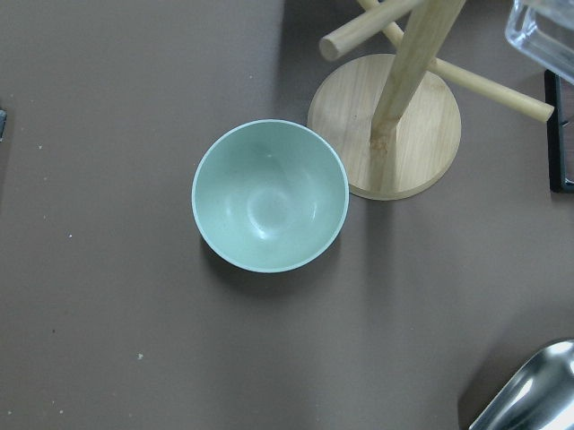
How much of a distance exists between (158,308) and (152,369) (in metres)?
0.056

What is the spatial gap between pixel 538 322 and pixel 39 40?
585mm

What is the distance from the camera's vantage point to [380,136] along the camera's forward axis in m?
0.399

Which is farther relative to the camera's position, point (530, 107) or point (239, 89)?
point (239, 89)

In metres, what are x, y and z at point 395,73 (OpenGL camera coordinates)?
(0.077, 0.101, -0.297)

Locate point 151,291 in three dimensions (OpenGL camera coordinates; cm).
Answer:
(-13.2, -7.5, -39.9)

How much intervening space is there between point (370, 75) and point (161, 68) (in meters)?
0.219

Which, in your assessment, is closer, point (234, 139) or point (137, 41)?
point (234, 139)

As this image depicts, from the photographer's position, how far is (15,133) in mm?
435

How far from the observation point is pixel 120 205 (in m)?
0.416

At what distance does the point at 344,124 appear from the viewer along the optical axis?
1.344ft

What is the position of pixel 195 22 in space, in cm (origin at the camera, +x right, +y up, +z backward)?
(-9.9, 20.6, -44.7)

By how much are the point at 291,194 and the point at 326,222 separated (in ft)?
0.166

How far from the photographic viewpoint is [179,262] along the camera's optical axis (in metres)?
0.403

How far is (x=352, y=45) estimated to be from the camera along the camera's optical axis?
0.546ft

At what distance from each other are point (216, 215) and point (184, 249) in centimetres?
5.8

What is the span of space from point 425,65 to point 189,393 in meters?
0.337

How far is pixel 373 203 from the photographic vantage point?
1.325ft

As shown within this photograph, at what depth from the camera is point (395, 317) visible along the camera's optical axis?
1.262 feet

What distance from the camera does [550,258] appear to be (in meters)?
0.388

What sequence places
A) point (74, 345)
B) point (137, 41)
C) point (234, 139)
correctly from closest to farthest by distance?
point (234, 139), point (74, 345), point (137, 41)

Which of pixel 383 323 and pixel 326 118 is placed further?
pixel 326 118

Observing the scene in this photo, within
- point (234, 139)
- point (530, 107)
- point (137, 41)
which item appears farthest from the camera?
point (137, 41)
